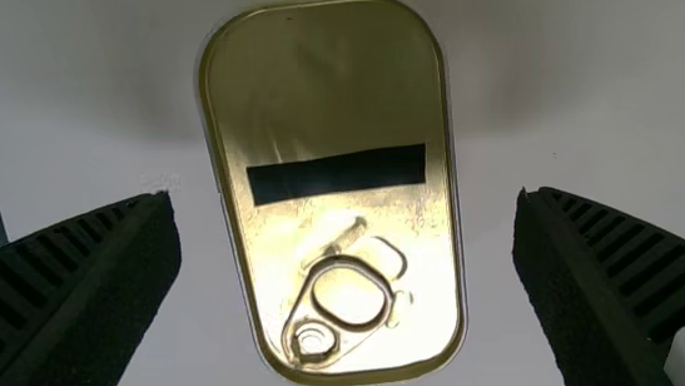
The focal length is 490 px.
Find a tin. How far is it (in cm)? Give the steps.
Location: (337, 98)
Opposite edges: (223, 205), (455, 178)
Size in pixels = sqrt((455 - 223)^2 + (205 - 178)^2) = 234 px
Real size ≈ 5.8 cm
Distance from the camera = focal length * real size / size in pixels = 490 * 5.8 / 234 = 12.1 cm
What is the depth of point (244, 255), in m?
0.126
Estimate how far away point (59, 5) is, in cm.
14.7
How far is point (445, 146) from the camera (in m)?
0.118
